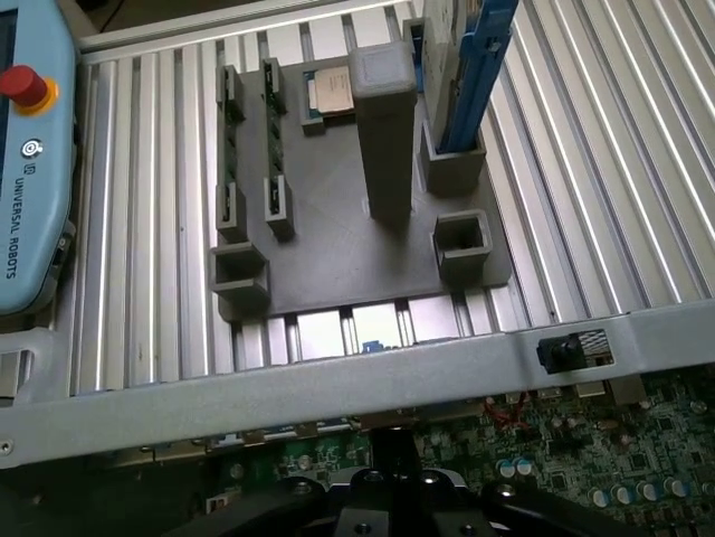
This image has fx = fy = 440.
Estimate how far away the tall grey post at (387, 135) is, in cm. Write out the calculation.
True span ≈ 2.7 cm
Opposite edges: (360, 139), (412, 133)
Span in pixels = √((412 − 360)² + (139 − 133)²) = 52 px
Distance from the camera = focal length × true span / span in pixels = 440 × 2.7 / 52 = 22.8 cm
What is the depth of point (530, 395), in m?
0.249
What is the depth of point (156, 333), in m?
0.318
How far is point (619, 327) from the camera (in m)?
0.123
